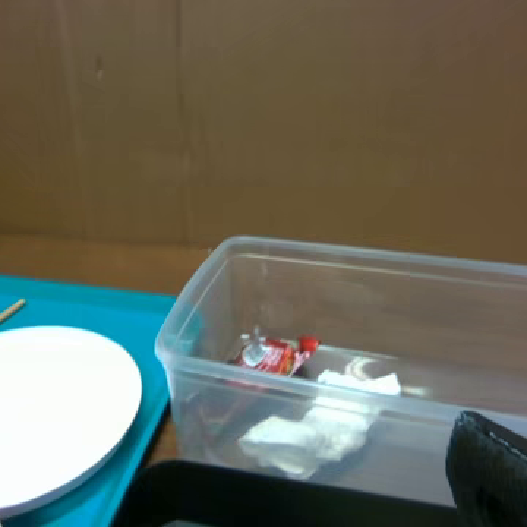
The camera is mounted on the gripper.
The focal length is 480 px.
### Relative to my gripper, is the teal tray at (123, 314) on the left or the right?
left

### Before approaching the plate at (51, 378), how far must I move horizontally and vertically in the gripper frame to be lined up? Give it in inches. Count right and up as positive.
(-5.3, -6.8)

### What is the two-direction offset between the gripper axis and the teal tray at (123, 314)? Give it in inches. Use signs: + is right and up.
(-3.9, -7.0)

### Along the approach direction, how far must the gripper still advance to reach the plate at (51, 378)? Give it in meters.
0.234

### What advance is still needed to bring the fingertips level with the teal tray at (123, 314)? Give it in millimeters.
346

